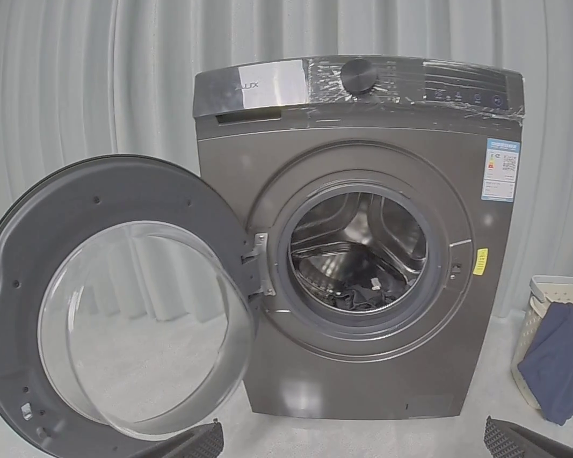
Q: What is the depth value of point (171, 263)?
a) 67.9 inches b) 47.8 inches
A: b
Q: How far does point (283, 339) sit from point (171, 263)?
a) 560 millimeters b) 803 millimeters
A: b
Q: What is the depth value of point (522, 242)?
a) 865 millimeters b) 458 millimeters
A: a
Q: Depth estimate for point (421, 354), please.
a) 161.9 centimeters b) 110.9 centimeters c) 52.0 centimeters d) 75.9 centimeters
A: c
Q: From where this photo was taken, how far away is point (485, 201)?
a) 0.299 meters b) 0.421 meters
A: b
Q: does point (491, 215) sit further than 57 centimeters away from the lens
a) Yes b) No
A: b
